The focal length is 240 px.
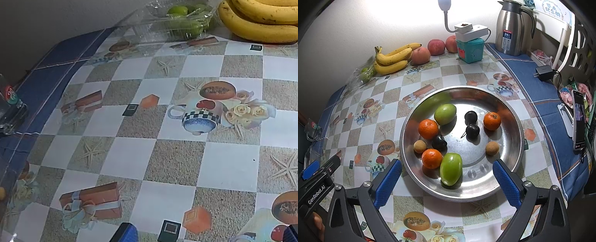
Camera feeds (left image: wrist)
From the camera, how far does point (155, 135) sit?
32.6 cm

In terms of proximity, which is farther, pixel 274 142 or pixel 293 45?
pixel 293 45

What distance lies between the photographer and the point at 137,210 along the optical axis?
258 millimetres

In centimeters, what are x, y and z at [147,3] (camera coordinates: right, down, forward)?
(-2.0, -31.6, 58.4)

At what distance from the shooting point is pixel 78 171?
0.331m

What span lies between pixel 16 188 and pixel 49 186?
0.088 metres

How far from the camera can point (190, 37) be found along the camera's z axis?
470 millimetres

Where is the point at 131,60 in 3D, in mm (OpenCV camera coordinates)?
(-39, -124, 476)

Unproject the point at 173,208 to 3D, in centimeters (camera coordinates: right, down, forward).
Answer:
(2.4, 9.5, 24.5)

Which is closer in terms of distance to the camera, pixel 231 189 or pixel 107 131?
pixel 231 189

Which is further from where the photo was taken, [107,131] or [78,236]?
[107,131]

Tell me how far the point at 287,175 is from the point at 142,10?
0.497m

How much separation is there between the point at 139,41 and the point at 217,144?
1.136ft

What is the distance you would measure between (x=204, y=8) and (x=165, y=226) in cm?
44.8

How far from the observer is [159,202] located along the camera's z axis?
0.840 ft

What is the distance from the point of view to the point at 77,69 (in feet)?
1.802

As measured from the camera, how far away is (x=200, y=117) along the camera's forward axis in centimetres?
32.0

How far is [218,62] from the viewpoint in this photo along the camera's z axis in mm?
386

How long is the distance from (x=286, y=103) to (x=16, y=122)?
540mm

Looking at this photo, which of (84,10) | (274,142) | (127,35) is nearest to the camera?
(274,142)

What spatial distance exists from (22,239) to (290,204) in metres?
0.366

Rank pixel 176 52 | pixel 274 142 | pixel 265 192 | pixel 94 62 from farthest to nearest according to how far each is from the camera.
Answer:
1. pixel 94 62
2. pixel 176 52
3. pixel 274 142
4. pixel 265 192

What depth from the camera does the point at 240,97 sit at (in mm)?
321
